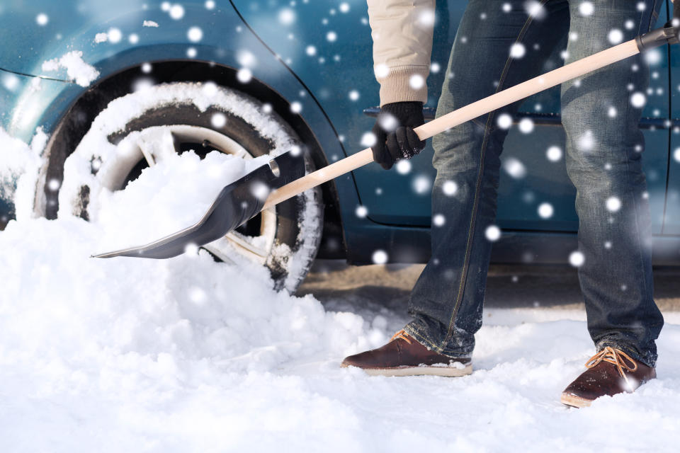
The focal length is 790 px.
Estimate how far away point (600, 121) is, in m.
1.608
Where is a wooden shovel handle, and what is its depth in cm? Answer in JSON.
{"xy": [463, 116], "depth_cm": 163.8}
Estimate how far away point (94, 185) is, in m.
1.960
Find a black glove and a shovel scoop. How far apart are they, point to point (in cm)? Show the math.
Black glove: pixel (397, 132), depth ≈ 167.7 cm
Shovel scoop: pixel (226, 209), depth ≈ 170.3 cm
Gap in the image plane ≈ 40.3 cm
Depth gap = 170.3 - 167.7 = 2.6 cm
Total distance = √(gap in the image plane² + depth gap²) = √(40.3² + 2.6²) = 40.4 cm
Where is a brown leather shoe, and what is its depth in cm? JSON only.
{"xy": [408, 359], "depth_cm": 176.3}
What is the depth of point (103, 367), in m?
1.643
